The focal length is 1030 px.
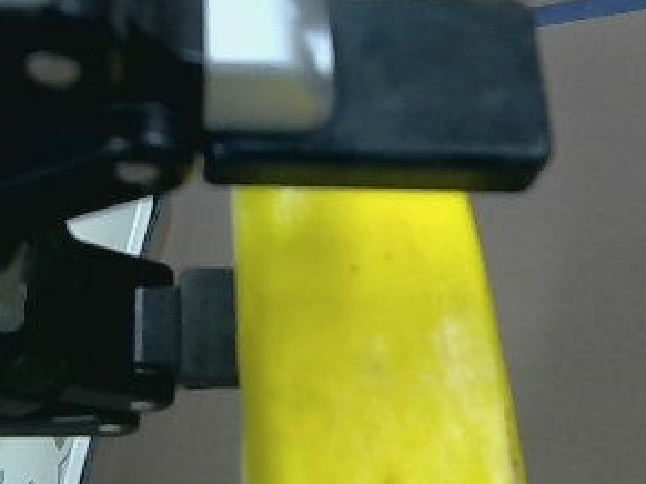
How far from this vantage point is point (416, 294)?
14.3 centimetres

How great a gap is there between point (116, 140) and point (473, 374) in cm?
6.0

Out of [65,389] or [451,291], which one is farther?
[65,389]

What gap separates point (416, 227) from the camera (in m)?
0.147

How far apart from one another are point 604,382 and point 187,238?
0.269 m

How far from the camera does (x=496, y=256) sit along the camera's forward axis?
0.421 meters

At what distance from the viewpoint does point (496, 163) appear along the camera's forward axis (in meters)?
0.118

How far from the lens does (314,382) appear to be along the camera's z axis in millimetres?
137

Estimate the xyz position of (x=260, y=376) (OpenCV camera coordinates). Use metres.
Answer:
(-0.008, 0.018, 0.139)

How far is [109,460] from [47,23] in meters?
0.494

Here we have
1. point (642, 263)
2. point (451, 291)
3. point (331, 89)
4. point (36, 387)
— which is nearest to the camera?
point (331, 89)

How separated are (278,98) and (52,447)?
521 mm

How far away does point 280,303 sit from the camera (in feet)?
0.465

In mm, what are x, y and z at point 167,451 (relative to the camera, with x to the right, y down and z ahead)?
(-80, 108, 522)

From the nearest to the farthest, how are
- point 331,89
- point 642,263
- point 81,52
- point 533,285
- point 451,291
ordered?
point 81,52
point 331,89
point 451,291
point 642,263
point 533,285

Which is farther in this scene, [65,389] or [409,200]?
[65,389]

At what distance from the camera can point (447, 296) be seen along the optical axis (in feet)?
0.468

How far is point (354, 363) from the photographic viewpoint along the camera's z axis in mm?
138

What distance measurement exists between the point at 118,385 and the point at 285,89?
11.0cm

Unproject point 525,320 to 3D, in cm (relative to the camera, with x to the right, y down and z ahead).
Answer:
(7.9, 3.1, 40.3)

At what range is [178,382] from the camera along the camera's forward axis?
0.211 m

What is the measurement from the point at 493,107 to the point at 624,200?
0.286m

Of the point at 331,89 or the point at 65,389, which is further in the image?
the point at 65,389
